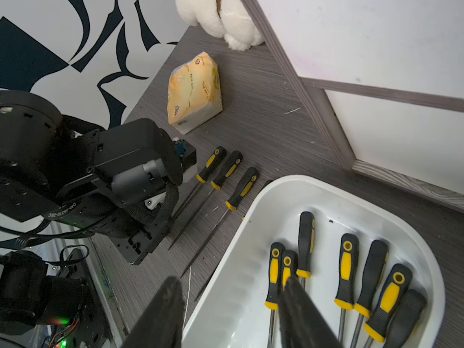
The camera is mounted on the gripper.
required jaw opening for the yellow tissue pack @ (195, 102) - 4.4 in
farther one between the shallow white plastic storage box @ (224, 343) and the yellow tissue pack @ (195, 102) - The yellow tissue pack
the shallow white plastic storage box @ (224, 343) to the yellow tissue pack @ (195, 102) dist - 12.7 in
